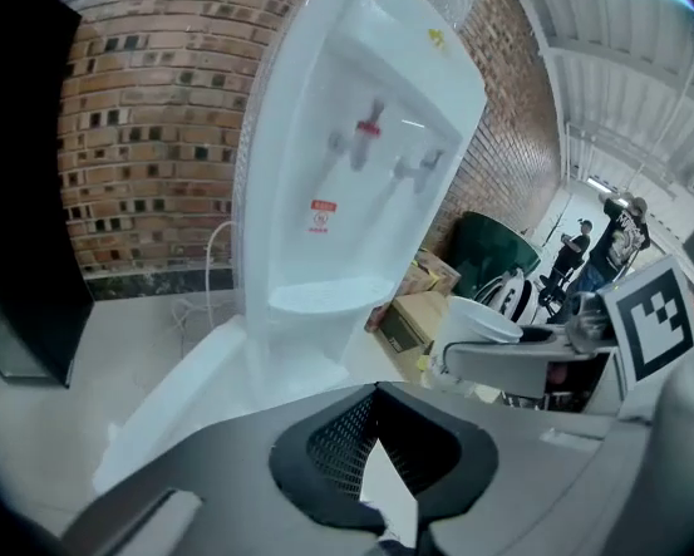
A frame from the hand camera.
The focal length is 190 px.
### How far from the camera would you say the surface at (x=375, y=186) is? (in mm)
It's roughly 237mm from the lens.

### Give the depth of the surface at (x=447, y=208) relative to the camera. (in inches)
Roughly 46in.

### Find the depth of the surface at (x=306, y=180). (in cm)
Around 19cm.

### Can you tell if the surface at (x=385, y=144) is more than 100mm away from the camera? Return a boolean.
True

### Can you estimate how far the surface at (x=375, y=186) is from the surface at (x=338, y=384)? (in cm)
Roughly 59cm in a straight line.

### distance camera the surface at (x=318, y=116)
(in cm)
Close to 14cm.

